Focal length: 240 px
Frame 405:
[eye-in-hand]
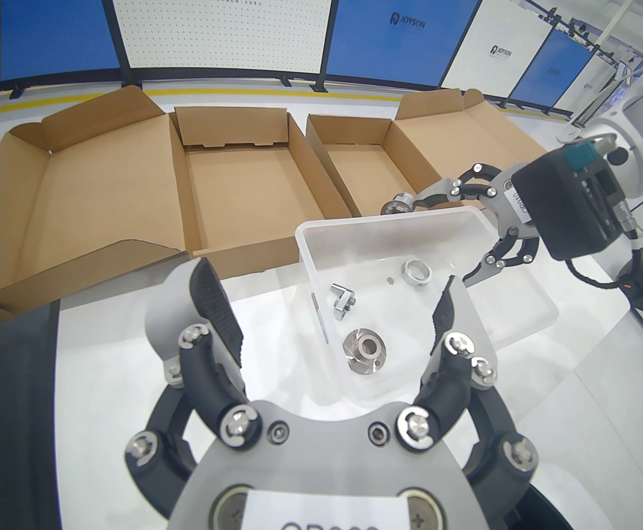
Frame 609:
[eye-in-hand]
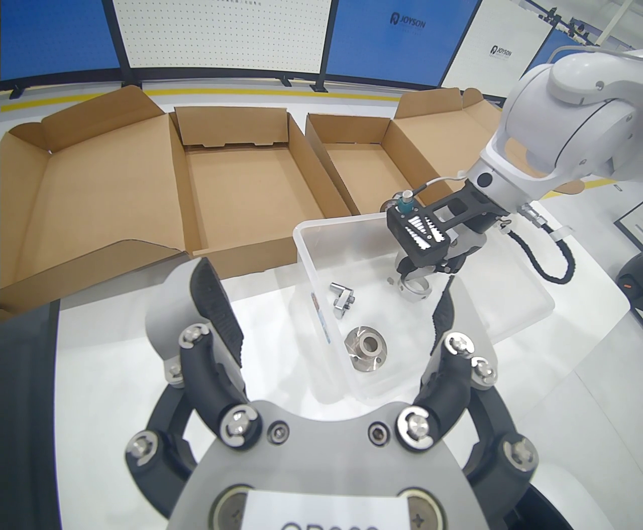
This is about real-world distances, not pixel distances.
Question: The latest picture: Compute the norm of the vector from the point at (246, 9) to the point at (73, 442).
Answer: Roughly 214.8 cm in a straight line.

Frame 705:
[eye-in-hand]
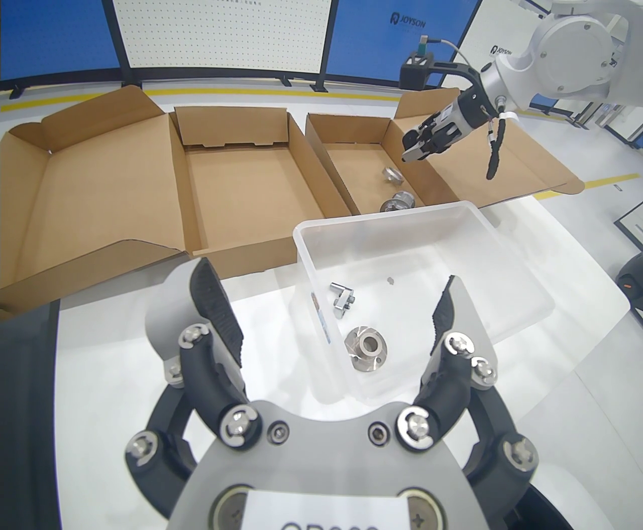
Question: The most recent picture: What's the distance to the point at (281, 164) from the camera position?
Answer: Its depth is about 48.2 cm.

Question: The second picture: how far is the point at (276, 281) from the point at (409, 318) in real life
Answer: Just about 20.1 cm.

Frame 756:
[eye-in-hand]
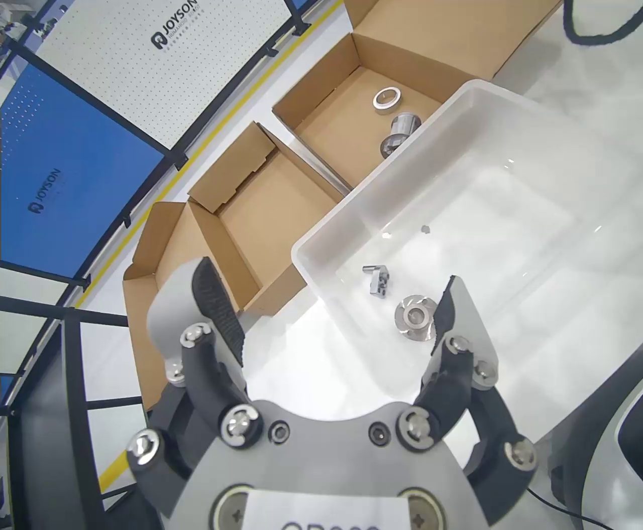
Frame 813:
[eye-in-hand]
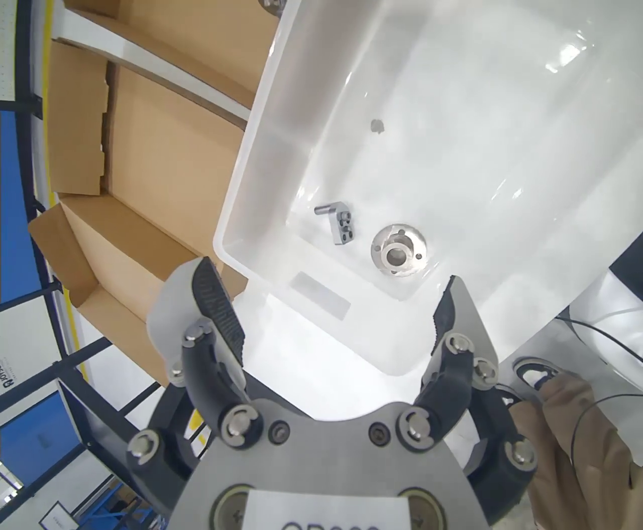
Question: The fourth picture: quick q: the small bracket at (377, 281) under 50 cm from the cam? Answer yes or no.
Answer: Yes.

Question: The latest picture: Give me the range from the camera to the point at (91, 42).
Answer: Depth: 22.2 cm.

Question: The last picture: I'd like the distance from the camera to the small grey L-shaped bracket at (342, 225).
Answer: It's roughly 24.6 cm from the lens.

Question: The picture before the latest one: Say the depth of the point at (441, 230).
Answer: Its depth is about 31.1 cm.

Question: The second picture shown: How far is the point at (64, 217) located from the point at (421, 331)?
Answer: It's about 51.4 cm.

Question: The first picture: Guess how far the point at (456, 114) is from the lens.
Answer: About 57.7 cm.

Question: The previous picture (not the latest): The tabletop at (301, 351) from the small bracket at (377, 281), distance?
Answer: ~15.5 cm

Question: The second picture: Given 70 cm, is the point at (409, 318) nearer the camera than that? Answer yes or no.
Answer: Yes.

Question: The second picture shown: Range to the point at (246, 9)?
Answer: Roughly 138.7 cm.

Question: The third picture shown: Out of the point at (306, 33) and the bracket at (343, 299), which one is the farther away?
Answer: The farther one is the point at (306, 33).

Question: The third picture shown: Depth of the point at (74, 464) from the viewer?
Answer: 20.3 cm.

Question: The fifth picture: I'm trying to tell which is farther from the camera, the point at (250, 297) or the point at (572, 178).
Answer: The point at (250, 297).

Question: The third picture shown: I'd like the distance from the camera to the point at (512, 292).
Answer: The depth is 33.0 cm.

